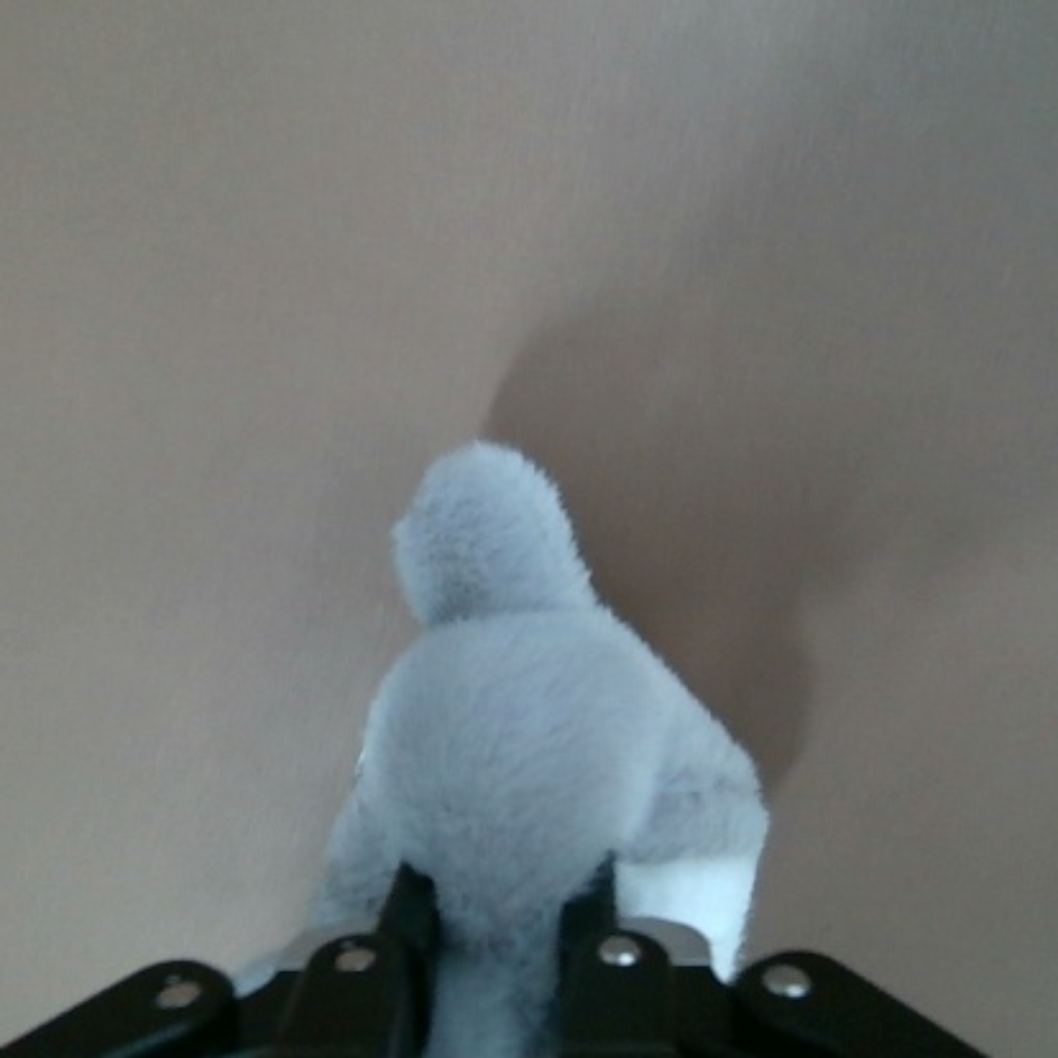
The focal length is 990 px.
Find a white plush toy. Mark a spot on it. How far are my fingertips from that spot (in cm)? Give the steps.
Where the fingertips would meet: at (510, 875), depth ~ 16.4 cm
White plush toy: at (537, 747), depth ~ 13.5 cm
Forward = object depth - fingertip depth = 13.5 - 16.4 = -2.9 cm
Right of the fingertips ~ 0.6 cm
Down from the fingertips ~ -2.8 cm
Total distance = sqrt(forward**2 + right**2 + down**2) = sqrt((-2.9)**2 + 0.6**2 + (-2.8)**2) = 4.1 cm
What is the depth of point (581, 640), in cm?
14.7
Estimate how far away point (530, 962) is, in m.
0.127
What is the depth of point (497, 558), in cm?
15.9
